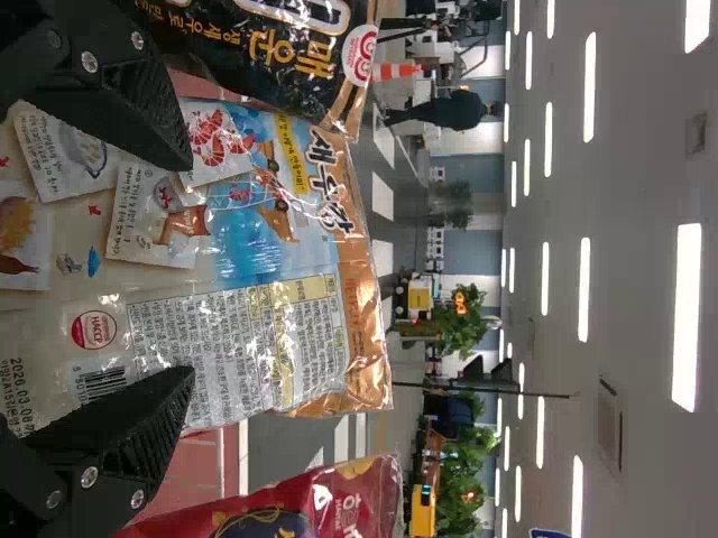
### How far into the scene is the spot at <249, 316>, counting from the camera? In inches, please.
7.3 inches

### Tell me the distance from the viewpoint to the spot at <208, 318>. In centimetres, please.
18.0 centimetres

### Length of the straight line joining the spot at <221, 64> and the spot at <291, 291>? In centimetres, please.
10.0 centimetres

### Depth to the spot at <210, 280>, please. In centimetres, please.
18.1 centimetres

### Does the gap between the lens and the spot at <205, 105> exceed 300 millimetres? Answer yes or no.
No

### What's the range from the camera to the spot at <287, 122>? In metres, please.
0.203 metres

